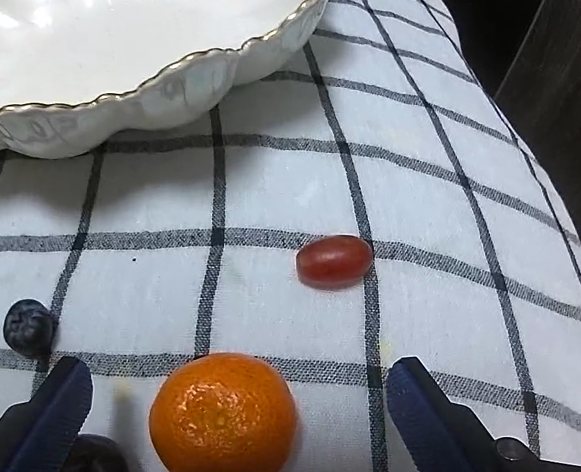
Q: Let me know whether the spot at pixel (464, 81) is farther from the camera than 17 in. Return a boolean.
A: false
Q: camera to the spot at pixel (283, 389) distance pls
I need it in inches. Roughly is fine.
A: 5 in
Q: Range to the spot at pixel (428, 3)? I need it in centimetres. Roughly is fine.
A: 30 cm
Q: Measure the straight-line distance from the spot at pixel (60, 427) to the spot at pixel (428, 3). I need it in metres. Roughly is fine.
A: 0.36 m
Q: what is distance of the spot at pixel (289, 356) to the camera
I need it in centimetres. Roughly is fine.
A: 15 cm
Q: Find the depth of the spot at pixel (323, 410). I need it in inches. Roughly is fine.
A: 5 in
